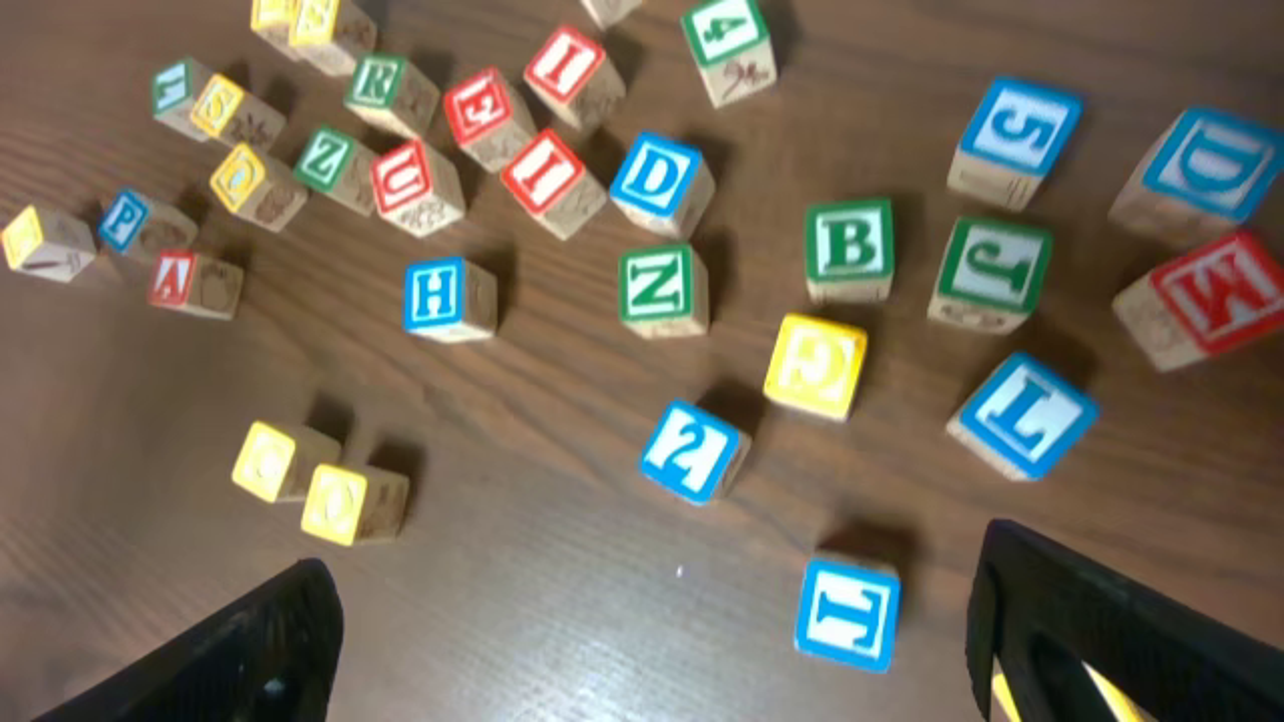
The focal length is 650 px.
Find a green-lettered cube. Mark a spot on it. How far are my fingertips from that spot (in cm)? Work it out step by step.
Where the fingertips would meet: pixel (634, 596), depth ≈ 9.5 cm
Green-lettered cube: pixel (996, 251), depth ≈ 21.7 cm
Forward = object depth - fingertip depth = 21.7 - 9.5 = 12.2 cm
Right of the fingertips ≈ 12.1 cm
Down from the fingertips ≈ -7.0 cm
Straight-line distance = sqrt(forward^2 + right^2 + down^2) = sqrt(12.2^2 + 12.1^2 + (-7.0)^2) = 18.6 cm
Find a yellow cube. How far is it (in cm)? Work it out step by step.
Location: (817, 357)
Edge pixels: (803, 410), (828, 324)
Size in the image = sqrt((828 - 803)^2 + (410 - 324)^2) = 90 px
Real size ≈ 3.2 cm
Distance from the camera = focal length * real size / size in the image = 650 * 3.2 / 90 = 23.1 cm
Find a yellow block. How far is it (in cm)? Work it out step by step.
Location: (237, 177)
Edge pixels: (219, 197), (255, 157)
Size in the image = sqrt((255 - 219)^2 + (197 - 157)^2) = 54 px
Real size ≈ 2.9 cm
Distance from the camera = focal length * real size / size in the image = 650 * 2.9 / 54 = 34.9 cm
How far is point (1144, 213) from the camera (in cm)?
21.9
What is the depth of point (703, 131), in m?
0.291
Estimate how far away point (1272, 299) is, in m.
0.190
